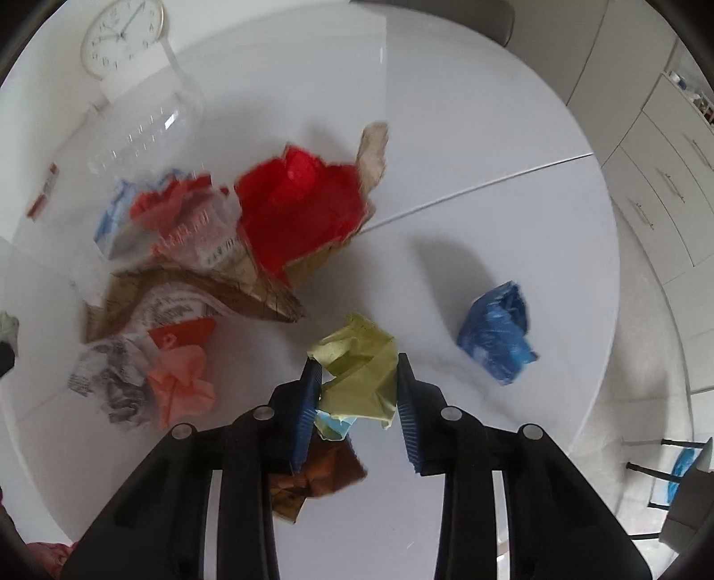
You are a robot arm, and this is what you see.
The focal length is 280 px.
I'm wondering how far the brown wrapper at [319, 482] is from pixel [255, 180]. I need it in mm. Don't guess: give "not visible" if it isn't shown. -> 144
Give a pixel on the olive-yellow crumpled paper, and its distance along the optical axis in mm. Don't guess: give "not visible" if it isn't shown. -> [362, 375], 107 millimetres
